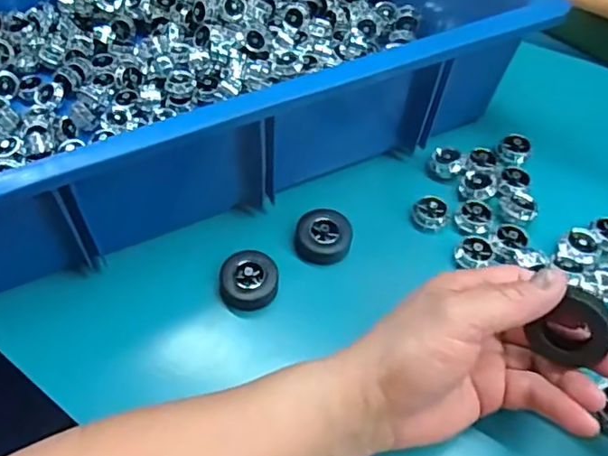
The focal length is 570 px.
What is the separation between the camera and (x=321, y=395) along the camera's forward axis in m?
0.281

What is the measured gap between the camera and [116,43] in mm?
485

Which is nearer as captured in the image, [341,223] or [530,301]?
[530,301]

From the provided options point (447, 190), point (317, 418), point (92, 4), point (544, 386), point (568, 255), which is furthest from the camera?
point (92, 4)

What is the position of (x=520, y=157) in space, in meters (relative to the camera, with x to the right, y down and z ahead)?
(0.162, -0.055, 0.452)

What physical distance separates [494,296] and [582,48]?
1.146 feet

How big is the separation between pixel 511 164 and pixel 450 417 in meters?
0.218

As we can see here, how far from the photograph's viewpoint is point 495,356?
320 millimetres

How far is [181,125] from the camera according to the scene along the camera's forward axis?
1.037 feet

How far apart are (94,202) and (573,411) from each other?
267mm

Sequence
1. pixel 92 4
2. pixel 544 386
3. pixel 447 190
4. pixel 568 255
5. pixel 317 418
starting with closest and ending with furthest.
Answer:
pixel 317 418 → pixel 544 386 → pixel 568 255 → pixel 447 190 → pixel 92 4

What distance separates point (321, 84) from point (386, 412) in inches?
7.29

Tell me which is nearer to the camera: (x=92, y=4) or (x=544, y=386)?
(x=544, y=386)

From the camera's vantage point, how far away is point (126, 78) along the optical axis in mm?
453

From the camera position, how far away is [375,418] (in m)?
0.283

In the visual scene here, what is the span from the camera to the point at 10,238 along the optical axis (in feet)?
1.059

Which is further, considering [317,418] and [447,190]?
[447,190]

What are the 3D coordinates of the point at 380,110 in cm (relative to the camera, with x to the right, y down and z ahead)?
(5.5, -8.6, 42.1)

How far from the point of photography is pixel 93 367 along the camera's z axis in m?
0.458

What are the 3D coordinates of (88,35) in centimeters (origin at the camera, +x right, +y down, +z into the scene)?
(-19.9, -17.8, 49.5)

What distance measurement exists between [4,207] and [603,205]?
44.2 cm

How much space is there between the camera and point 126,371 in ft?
1.558

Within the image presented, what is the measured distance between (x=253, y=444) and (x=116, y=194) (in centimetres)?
16.0
